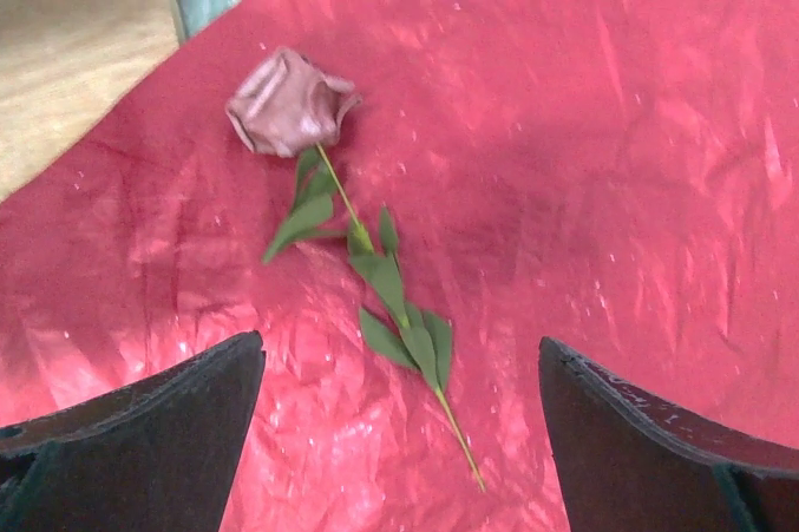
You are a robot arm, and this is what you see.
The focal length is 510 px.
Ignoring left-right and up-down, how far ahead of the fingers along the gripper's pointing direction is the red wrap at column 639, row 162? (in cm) About 12.3 cm, forward only.
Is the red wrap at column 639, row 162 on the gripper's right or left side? It's right for the red wrap at column 639, row 162.
